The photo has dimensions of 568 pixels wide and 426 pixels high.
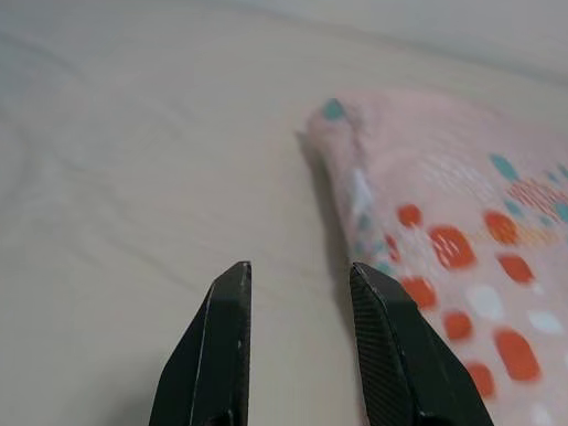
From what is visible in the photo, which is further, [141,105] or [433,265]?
[141,105]

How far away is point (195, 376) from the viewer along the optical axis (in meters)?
0.071

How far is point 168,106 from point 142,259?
0.256 metres

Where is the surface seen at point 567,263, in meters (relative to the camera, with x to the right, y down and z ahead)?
(0.233, 0.041, 0.376)

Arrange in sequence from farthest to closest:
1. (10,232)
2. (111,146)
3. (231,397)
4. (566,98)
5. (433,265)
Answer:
(566,98)
(111,146)
(10,232)
(433,265)
(231,397)

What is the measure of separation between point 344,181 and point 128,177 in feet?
0.812

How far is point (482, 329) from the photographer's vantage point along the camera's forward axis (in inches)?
12.74

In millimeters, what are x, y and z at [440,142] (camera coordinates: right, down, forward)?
(159, -71, 463)

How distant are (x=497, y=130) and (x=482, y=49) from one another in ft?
1.395

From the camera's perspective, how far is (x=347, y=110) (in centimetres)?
49.8

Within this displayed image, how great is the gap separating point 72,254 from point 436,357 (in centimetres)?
42.8

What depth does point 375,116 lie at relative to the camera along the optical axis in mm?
485

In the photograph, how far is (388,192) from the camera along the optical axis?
412 mm

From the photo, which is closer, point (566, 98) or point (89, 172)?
point (89, 172)

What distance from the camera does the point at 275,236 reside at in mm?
485

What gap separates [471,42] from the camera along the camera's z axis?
0.842 m

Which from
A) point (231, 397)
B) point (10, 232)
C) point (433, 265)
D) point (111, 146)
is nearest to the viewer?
point (231, 397)

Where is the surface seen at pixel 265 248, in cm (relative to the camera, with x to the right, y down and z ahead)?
(-2.0, 3.8, 47.3)

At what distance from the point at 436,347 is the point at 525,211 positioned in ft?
1.270

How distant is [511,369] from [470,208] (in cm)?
14.5

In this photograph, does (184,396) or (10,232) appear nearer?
(184,396)

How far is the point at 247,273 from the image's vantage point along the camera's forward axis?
0.100 metres

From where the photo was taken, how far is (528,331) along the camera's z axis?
0.323 metres
